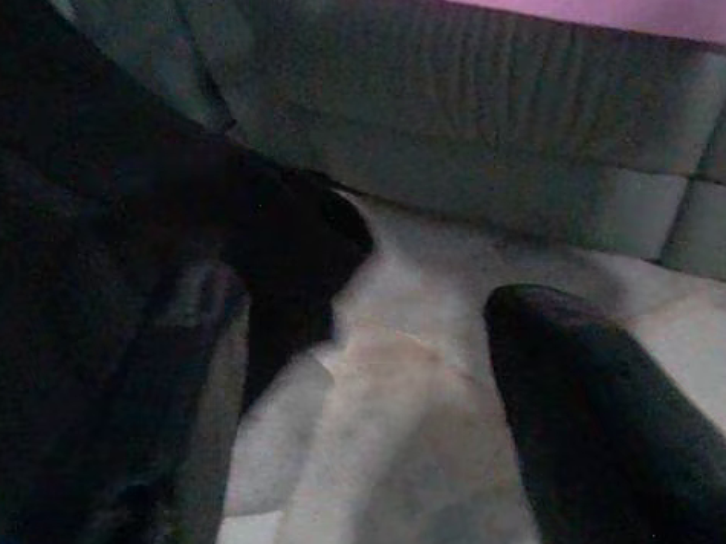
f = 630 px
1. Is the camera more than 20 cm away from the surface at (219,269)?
no
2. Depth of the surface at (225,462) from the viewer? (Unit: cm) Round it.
Approximately 7 cm.
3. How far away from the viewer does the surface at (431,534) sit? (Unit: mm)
That's 698 mm.
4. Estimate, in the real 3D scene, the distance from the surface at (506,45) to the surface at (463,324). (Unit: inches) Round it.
It comes to 15 in.
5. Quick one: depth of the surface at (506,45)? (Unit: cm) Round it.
Looks like 65 cm.
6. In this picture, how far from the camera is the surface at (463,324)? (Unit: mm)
Depth: 886 mm.
